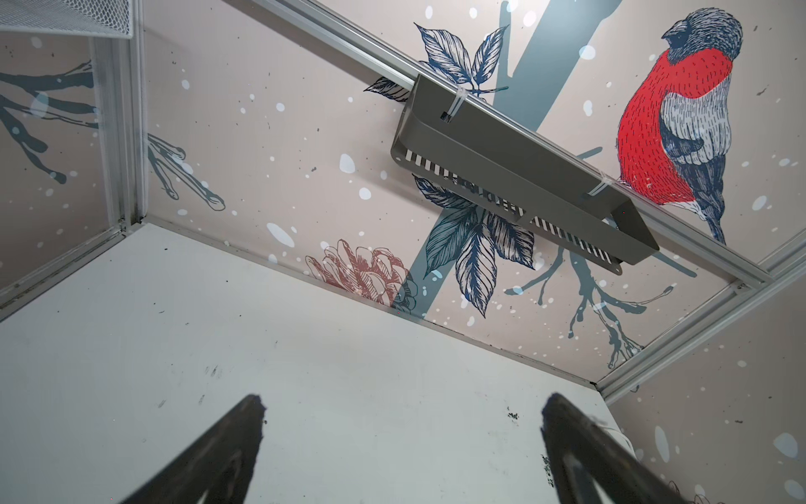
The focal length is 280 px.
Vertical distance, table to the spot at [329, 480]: 0.0 cm
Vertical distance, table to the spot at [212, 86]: 25.7 cm
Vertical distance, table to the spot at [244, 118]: 23.2 cm
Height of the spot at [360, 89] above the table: 35.3 cm
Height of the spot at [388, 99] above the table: 36.0 cm
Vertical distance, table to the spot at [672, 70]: 58.2 cm
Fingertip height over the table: 34.7 cm
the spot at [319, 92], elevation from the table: 32.1 cm
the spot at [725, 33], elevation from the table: 64.5 cm
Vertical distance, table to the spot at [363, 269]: 4.4 cm
